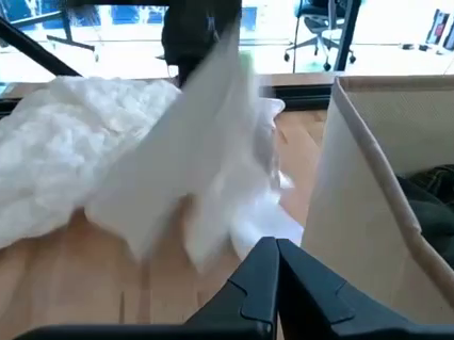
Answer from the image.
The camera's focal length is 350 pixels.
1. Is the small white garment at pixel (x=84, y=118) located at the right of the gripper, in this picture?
no
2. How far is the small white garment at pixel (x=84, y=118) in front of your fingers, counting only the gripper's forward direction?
33.6 centimeters
